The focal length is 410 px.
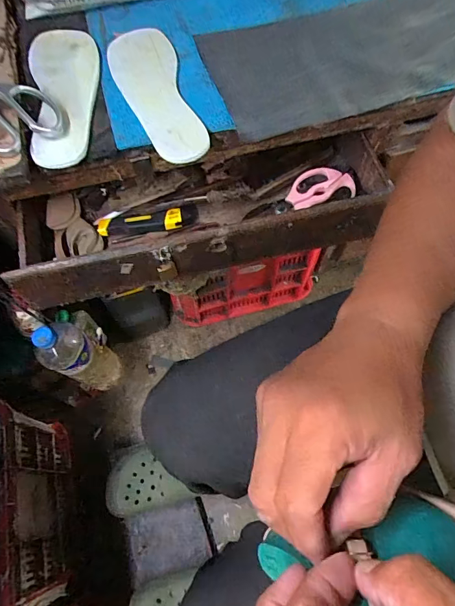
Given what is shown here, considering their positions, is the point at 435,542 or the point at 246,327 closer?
the point at 435,542

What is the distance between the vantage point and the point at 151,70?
1.731 feet

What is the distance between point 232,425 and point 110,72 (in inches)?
18.64

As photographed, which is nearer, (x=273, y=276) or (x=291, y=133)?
(x=291, y=133)

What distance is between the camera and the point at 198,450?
1.243 feet

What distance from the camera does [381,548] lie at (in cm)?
22.0

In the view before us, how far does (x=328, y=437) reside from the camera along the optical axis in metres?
0.199

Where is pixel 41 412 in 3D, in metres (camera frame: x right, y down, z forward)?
(-0.393, 0.231, 0.856)

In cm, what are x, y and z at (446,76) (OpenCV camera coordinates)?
(29.8, -30.8, 55.2)

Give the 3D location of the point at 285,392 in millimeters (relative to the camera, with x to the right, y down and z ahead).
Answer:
(31, 48, 219)

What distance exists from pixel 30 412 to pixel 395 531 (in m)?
0.804

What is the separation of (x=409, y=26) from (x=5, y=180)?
1.972 feet

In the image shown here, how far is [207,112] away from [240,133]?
1.95 inches

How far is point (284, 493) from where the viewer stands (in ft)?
0.657

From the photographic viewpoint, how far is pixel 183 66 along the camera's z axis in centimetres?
54.0

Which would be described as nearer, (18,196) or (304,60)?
(18,196)

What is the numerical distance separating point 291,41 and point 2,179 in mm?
436

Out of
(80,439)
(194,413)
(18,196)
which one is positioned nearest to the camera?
(194,413)

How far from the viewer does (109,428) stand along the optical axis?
91.8 cm

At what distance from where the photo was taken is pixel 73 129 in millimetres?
488

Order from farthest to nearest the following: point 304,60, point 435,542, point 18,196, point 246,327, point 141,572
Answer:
point 246,327
point 141,572
point 304,60
point 18,196
point 435,542

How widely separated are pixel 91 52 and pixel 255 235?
1.074 feet

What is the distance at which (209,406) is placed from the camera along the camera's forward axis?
15.54 inches
